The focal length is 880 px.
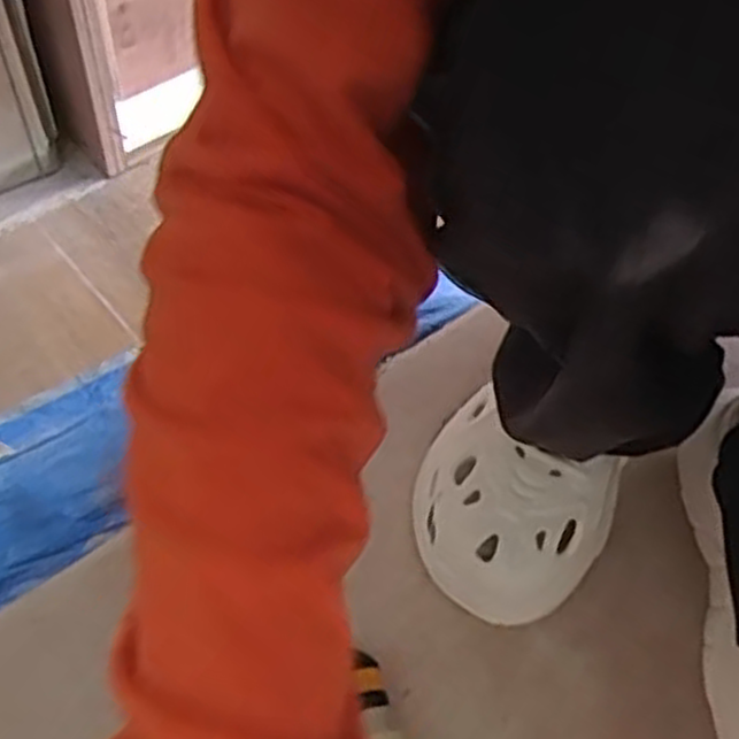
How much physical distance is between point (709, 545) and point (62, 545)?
1.325 ft

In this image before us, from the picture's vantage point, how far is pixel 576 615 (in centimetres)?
53.3

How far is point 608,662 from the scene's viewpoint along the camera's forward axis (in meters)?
0.52

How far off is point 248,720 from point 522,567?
32.0cm

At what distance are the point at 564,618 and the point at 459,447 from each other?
0.385 feet

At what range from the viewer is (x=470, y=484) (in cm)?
52.0

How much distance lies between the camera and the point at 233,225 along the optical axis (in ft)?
0.83

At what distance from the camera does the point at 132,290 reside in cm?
69.9

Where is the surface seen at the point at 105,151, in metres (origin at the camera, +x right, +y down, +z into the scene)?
(-0.221, -0.183, 0.722)

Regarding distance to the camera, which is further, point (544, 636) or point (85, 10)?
point (85, 10)

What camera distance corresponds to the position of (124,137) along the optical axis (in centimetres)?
75.6

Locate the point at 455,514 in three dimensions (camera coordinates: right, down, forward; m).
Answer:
(0.049, 0.083, 0.512)

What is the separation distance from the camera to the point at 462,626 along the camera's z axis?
519 mm

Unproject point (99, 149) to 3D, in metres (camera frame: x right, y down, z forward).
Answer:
(-0.226, -0.184, 0.723)

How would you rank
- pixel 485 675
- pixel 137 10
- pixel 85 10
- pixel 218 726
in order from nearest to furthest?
1. pixel 218 726
2. pixel 485 675
3. pixel 85 10
4. pixel 137 10

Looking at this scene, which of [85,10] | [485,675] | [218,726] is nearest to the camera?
[218,726]

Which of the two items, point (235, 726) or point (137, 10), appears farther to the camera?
point (137, 10)

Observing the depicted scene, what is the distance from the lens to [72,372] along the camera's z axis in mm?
653

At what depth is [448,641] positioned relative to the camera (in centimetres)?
51.4

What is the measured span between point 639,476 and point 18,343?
1.487ft

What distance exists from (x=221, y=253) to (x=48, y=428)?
408mm

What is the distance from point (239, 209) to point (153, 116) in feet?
1.88
